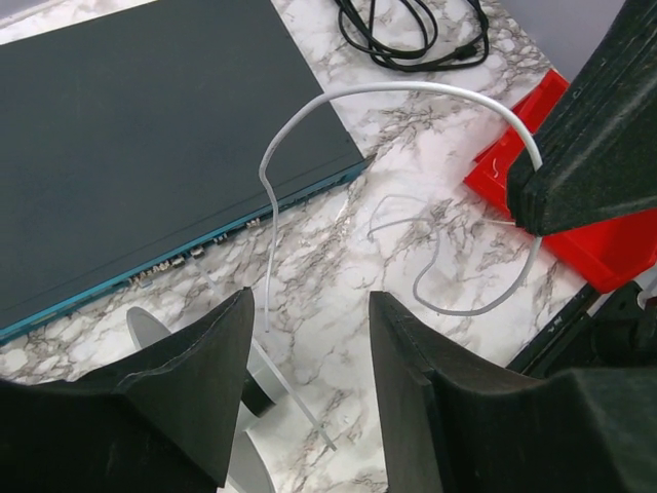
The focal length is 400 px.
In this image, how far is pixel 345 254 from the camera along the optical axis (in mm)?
497

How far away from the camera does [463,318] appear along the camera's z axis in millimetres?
508

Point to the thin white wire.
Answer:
(411,87)

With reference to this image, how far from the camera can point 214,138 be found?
0.45 metres

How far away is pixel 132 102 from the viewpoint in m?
0.44

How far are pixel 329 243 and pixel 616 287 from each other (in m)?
0.37

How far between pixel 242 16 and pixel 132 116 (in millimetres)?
185

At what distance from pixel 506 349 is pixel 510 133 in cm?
27.0

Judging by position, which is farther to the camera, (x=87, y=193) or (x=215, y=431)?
(x=87, y=193)

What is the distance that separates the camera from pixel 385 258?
1.658ft

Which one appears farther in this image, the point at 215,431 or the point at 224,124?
the point at 224,124

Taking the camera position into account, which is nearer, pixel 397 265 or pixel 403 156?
pixel 397 265

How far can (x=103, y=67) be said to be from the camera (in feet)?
1.46

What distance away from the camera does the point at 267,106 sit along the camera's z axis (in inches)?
18.61

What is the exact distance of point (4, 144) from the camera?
0.41 m

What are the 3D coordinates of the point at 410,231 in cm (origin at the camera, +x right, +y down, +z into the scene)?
(10.2, -2.6, 51.9)

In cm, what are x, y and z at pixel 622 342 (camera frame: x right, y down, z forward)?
(35.2, 11.0, 48.1)

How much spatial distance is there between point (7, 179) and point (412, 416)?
0.48m
